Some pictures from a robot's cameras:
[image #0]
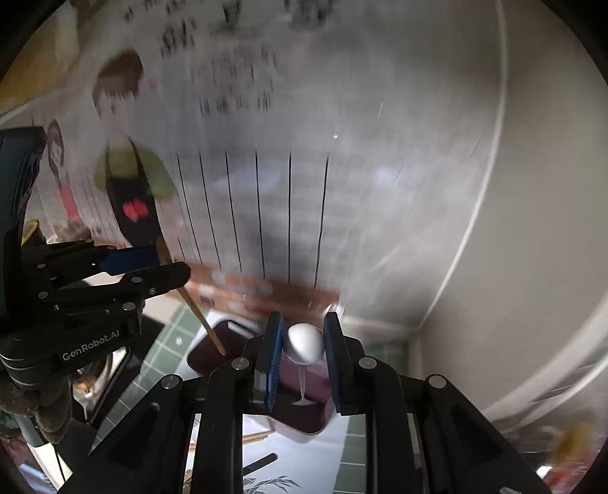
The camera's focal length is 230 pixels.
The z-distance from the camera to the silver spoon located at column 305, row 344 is 4.2 in.
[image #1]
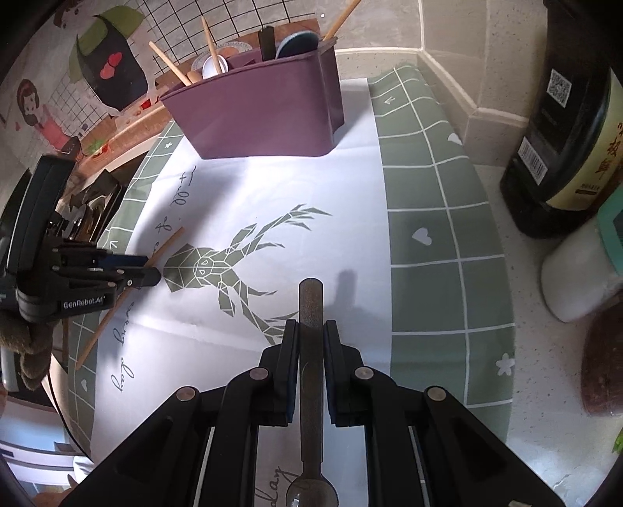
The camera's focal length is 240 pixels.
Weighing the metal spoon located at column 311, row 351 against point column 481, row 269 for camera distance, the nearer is the metal spoon located at column 311, row 351.
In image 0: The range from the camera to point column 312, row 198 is 10.5 in.
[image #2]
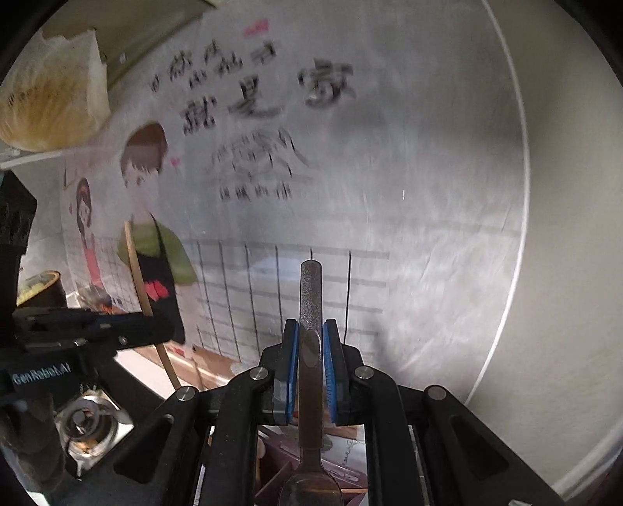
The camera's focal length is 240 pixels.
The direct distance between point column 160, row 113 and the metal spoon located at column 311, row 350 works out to 15.5 in.
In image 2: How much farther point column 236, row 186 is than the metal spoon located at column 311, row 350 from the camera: 5.8 in.
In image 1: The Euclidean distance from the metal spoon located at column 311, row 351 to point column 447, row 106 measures 10.1 in.
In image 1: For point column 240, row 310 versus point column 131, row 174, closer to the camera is point column 240, row 310.
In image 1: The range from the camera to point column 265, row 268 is 7.1 in.
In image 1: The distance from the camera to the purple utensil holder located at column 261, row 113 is 7.2 in.
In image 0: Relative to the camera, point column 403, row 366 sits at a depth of 12.9 in.
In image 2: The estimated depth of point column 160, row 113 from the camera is 10.4 in.
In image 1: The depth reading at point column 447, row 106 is 7.0 in.
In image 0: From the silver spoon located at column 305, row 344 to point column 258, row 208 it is 8.7 in.
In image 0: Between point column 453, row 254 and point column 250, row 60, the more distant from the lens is point column 453, row 254.
